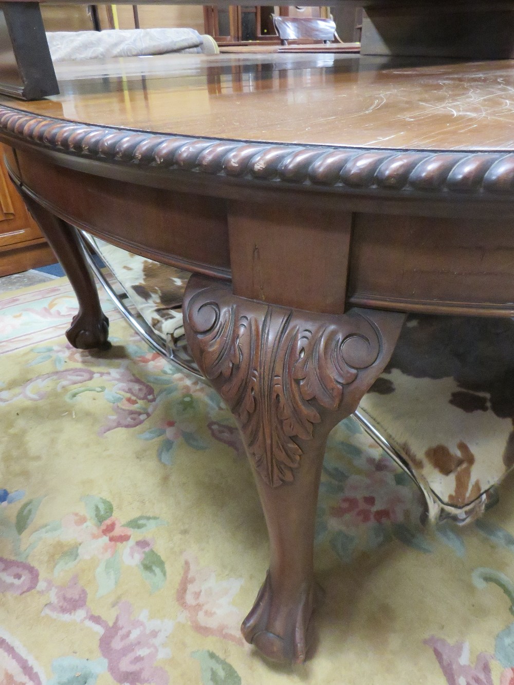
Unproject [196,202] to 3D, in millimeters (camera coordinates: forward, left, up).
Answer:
(319, 40, 93)

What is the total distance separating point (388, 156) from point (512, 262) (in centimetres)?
9

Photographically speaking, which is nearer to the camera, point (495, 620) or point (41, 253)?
point (495, 620)

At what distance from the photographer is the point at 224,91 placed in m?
0.50

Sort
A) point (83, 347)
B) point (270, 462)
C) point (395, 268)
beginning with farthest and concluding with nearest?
1. point (83, 347)
2. point (270, 462)
3. point (395, 268)

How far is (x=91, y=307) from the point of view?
102 cm

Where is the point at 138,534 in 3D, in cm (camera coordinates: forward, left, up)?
(66, 16, -26)

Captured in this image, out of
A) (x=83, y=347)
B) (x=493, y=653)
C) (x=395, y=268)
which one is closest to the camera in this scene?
(x=395, y=268)

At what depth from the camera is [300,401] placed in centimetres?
33

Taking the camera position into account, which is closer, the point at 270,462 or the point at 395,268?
the point at 395,268

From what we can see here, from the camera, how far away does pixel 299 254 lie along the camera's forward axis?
0.29 m

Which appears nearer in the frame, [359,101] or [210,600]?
[359,101]

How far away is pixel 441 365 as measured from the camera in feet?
1.77

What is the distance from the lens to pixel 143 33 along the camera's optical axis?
171cm

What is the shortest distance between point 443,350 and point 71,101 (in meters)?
0.48

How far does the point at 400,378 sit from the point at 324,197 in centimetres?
32

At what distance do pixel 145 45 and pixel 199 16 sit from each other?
80.3 inches

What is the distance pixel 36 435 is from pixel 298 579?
578 millimetres

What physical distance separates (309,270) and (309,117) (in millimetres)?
119

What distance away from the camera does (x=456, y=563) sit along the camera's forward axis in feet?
2.01

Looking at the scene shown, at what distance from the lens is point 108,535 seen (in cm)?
66

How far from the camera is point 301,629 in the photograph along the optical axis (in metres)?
0.48

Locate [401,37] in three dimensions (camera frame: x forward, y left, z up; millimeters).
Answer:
(933, -281, 592)
